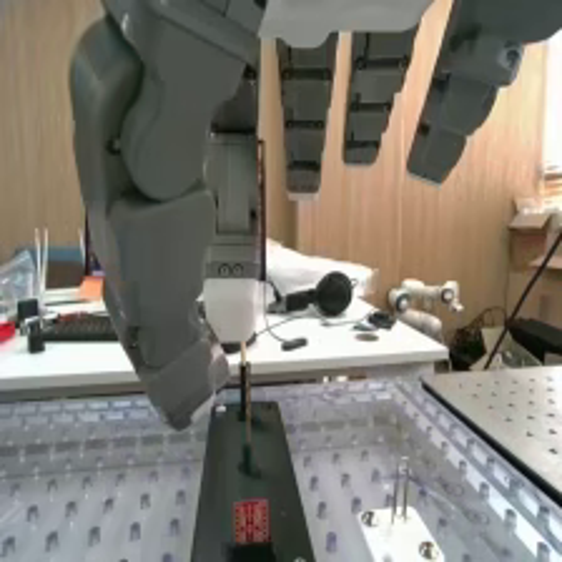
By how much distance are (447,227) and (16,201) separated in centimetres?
321.5

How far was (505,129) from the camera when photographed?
281.9 centimetres

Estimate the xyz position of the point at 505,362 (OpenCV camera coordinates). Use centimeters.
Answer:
(142.5, 40.3, 219.9)

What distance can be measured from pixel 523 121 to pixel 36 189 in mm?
3785

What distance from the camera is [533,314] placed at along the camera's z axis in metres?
2.643

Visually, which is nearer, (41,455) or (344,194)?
(41,455)

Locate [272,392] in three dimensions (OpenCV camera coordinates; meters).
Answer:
(-0.014, 0.098, 0.398)

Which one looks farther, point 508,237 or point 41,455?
point 508,237

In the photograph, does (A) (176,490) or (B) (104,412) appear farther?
(B) (104,412)

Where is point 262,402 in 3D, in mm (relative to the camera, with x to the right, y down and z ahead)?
(-23, 96, 356)

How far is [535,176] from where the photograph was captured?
289.1 centimetres

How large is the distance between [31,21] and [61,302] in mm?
1992

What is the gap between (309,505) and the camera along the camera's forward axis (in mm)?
236

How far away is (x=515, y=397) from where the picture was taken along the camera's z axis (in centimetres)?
38.6

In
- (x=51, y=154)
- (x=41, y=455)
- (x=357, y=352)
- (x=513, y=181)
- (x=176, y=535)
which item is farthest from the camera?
(x=513, y=181)

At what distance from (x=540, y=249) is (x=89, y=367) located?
3086 mm

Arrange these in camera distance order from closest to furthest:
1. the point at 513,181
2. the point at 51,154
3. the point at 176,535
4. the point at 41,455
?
the point at 176,535 < the point at 41,455 < the point at 51,154 < the point at 513,181

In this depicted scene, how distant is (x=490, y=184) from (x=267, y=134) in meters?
1.867

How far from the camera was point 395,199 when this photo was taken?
2671 mm

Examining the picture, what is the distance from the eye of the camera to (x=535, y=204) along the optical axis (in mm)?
2818

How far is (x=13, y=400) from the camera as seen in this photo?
0.636 m

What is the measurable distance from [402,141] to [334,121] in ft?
1.840

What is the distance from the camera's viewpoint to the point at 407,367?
0.747m
